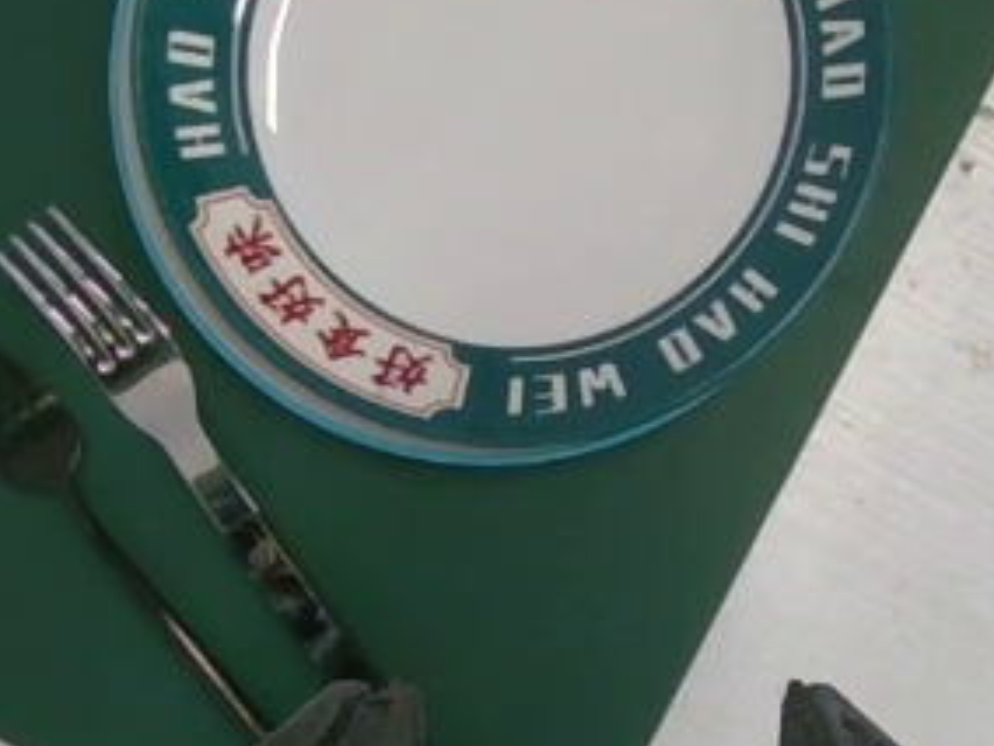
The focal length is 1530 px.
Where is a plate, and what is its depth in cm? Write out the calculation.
Pixel: (505, 36)
Edges: (113, 75), (887, 75)
Apparent span = 887 - 113 = 774 px
True span ≈ 20.7 cm
Depth = focal length × true span / apparent span = 1530 × 20.7 / 774 = 40.9 cm
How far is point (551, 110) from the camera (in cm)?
41.3
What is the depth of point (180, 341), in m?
0.423
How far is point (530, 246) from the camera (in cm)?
41.4
